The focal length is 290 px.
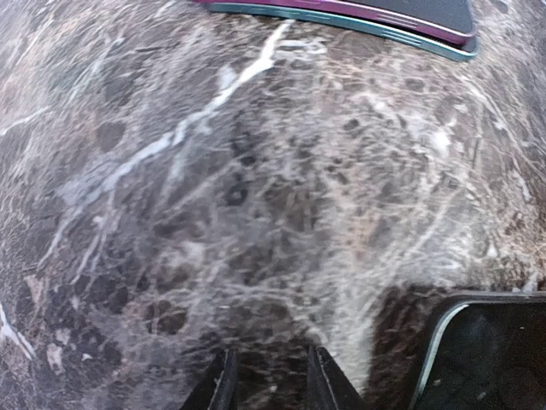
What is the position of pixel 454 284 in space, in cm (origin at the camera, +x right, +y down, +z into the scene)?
(7.4, 3.1, 9.6)

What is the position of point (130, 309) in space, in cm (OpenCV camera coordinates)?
(-5.5, 4.2, 10.5)

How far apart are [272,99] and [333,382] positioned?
104 mm

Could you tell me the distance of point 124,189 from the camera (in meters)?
0.114

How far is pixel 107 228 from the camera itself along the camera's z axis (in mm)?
112

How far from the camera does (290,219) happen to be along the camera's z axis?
0.106 m

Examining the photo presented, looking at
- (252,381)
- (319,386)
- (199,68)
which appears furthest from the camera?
(199,68)

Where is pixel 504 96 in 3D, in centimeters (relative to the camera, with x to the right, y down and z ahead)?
(12.2, -5.6, 10.7)

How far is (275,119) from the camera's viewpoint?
0.114 metres

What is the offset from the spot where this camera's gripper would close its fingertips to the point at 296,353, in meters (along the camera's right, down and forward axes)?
(0.009, 0.000, 0.005)

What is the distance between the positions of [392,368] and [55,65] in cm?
23.5

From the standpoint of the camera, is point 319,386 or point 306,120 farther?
point 306,120

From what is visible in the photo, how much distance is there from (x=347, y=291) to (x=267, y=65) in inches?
3.88

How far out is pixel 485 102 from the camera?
0.108 meters

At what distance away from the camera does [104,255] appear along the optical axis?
0.110 meters

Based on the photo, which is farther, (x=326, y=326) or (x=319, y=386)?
(x=326, y=326)

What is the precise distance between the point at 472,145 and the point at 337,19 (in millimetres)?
84

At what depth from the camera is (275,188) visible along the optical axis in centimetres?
10.9

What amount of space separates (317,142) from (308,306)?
6.2 centimetres

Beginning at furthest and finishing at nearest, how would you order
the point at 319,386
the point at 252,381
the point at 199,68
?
the point at 199,68 → the point at 252,381 → the point at 319,386

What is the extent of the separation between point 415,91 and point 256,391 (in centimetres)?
14.0

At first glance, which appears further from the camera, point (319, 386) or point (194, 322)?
point (194, 322)

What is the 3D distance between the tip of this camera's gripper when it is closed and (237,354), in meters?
0.015

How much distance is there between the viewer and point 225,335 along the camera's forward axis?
0.101m

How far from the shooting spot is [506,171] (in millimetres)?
102

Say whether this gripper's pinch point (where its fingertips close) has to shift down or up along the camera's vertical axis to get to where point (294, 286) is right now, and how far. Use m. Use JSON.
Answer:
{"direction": "up", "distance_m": 0.025}

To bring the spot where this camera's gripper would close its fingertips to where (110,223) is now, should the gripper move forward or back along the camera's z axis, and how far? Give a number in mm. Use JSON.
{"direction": "forward", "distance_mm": 20}
